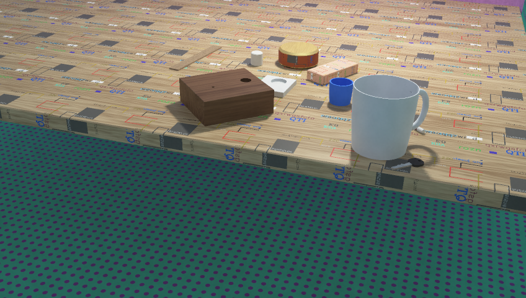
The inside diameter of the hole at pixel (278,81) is 0.031 m.
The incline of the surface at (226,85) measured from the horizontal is 0 deg.
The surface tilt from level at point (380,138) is 85 deg.
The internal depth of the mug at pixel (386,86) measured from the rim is 0.098 m.
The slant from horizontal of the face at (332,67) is 0 deg.
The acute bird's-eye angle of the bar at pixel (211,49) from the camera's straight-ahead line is 27 deg.
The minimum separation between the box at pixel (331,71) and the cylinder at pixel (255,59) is 0.117 m.
